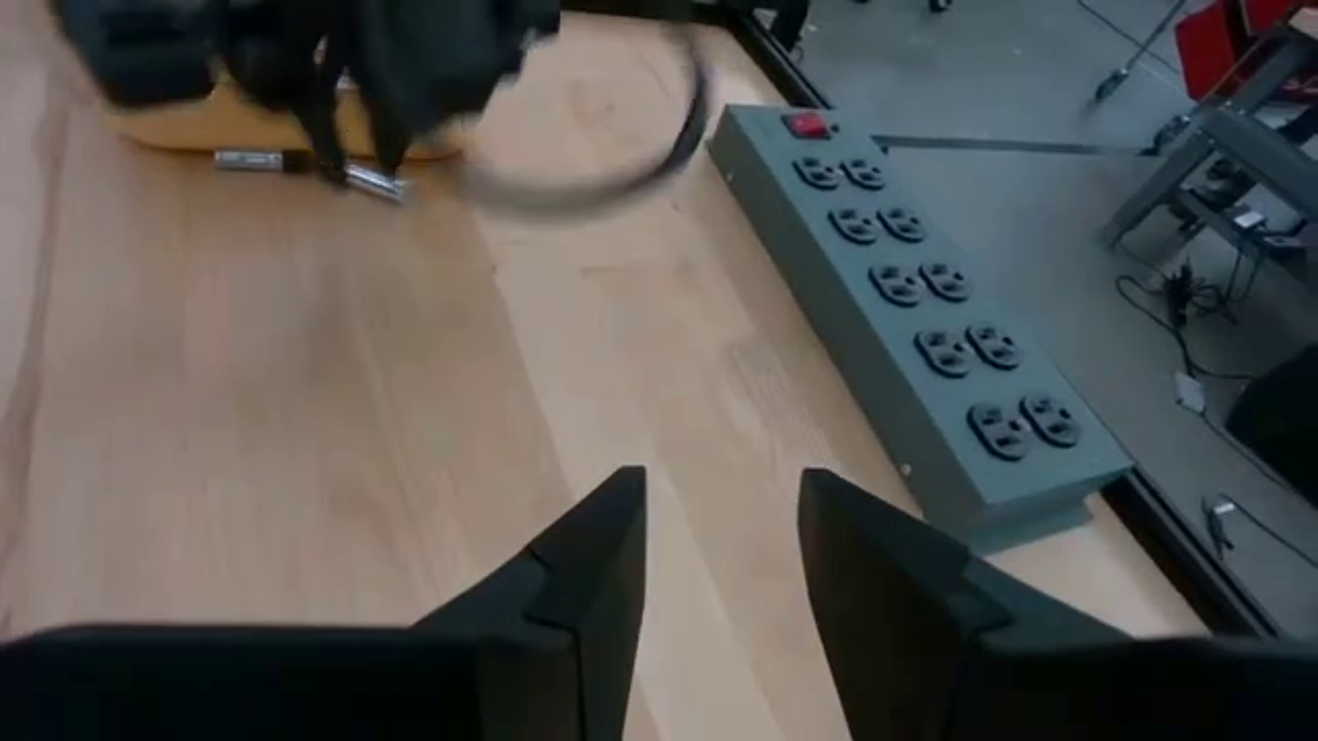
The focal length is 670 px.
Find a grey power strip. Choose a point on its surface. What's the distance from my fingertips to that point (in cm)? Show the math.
Where the fingertips would meet: at (728, 489), depth ≈ 10.9 cm
Grey power strip: at (999, 443), depth ≈ 32.5 cm
Ahead = object depth − fingertip depth = 32.5 − 10.9 = 21.6 cm
Right of the fingertips ≈ 15.3 cm
Down from the fingertips ≈ 1.5 cm
Straight-line distance = √(ahead² + right² + down²) = √(21.6² + 15.3² + 1.5²) = 26.5 cm
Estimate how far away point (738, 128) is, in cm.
44.9
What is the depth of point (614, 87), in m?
0.508
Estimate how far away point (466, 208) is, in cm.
38.0
